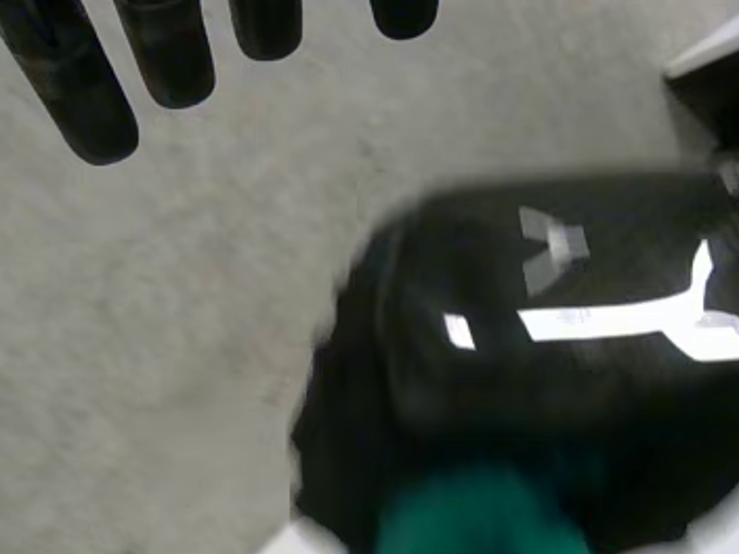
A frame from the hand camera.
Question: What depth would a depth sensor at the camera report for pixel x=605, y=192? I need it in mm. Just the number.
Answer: 193

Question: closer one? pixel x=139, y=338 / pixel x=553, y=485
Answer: pixel x=553, y=485

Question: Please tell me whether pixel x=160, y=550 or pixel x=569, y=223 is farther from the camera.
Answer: pixel x=160, y=550

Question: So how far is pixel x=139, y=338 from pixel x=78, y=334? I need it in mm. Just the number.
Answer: 53

